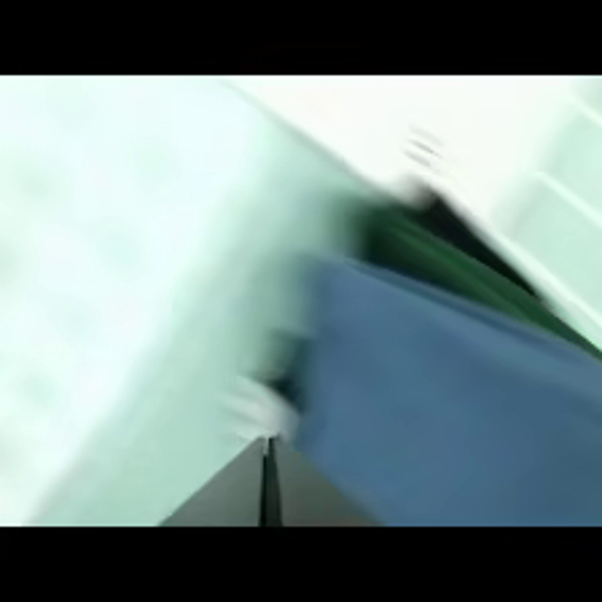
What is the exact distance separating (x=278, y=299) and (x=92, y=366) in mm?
174

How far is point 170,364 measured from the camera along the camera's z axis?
521mm

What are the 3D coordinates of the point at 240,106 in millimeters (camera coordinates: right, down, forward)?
(-17, -180, 486)

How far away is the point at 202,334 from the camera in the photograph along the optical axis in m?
0.51

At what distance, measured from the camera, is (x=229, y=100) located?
487mm

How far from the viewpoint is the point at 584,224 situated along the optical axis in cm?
44.6

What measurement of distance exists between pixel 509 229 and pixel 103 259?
1.061ft

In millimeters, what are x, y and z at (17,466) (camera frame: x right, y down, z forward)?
(-223, 120, 564)

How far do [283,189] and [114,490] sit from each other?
299 millimetres

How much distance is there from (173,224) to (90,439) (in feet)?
0.67

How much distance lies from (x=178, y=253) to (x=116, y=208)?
0.07 meters

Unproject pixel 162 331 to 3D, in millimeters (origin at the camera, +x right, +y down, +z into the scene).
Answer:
(-83, -2, 519)

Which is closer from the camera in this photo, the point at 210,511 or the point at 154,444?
the point at 210,511

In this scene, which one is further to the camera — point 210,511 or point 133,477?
point 133,477

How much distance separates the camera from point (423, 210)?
0.47m

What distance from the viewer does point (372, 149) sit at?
47.1 cm

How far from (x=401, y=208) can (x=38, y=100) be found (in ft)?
1.02

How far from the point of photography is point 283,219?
1.604ft

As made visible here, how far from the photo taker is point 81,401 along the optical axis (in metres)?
0.54

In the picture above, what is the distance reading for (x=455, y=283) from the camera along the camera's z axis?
0.46 meters
